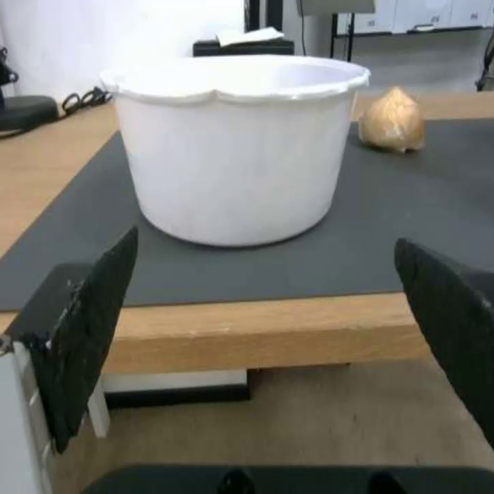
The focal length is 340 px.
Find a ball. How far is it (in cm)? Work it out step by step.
Pixel: (393, 124)
Edges: (359, 120), (423, 120)
Size in pixels = 423 - 359 = 64 px
Physical size ~ 7.8 cm
Depth = focal length * physical size / size in pixels = 340 * 7.8 / 64 = 41.4 cm
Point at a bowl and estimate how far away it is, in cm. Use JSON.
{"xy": [236, 148], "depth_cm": 21.6}
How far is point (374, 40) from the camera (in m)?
2.794
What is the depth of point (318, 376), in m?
1.176
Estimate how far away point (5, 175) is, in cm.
39.8
